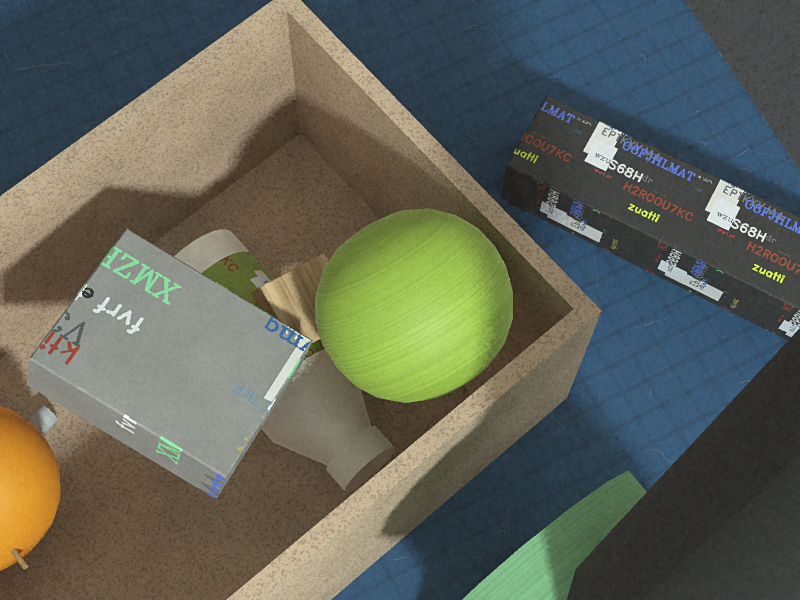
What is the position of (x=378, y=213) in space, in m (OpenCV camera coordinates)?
(-0.011, -0.043, 0.739)

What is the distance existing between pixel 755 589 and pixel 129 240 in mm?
312

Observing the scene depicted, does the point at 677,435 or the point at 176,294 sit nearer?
the point at 176,294

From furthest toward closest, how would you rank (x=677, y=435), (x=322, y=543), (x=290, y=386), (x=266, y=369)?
(x=677, y=435) > (x=290, y=386) > (x=266, y=369) > (x=322, y=543)

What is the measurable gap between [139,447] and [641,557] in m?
0.231

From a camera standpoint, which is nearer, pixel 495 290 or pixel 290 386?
pixel 495 290

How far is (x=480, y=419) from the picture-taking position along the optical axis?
0.597 meters

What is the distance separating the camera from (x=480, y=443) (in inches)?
25.23

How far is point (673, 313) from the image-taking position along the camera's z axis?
731mm

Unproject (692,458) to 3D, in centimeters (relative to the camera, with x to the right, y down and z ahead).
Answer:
(8.6, 4.6, 43.5)

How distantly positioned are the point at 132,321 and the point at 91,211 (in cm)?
8.7

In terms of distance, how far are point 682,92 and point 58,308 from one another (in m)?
0.337

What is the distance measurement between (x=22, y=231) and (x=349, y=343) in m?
0.159

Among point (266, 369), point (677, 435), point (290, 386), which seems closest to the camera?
point (266, 369)

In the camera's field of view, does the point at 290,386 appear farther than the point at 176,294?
Yes

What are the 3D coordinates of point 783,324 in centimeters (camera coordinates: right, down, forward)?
(18.4, 1.2, 71.3)

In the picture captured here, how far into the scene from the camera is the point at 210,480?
59.4 centimetres

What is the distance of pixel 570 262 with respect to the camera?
74.0 cm

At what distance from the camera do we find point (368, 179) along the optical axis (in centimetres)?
71.6

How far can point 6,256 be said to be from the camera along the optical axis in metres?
0.643

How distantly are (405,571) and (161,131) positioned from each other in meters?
0.229

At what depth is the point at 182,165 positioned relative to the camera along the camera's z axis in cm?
69.5

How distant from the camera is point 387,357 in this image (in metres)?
0.576
